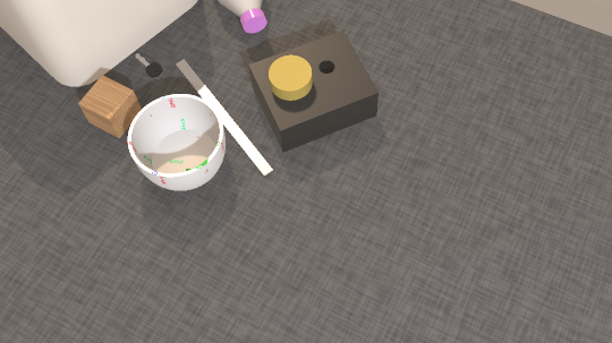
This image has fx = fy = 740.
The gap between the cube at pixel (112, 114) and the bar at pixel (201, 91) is 66mm.
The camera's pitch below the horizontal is 63 deg.
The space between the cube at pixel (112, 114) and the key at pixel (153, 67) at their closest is 44mm.
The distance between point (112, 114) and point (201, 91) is 113mm.
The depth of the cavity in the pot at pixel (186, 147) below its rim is 55mm.
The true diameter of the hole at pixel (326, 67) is 19mm.
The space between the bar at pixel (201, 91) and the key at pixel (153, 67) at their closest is 17mm.
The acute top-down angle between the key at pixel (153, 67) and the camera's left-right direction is 44 deg.
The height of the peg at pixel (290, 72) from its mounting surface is 19mm.
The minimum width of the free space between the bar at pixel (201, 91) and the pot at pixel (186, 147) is 16mm.
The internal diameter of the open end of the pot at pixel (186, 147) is 96mm.
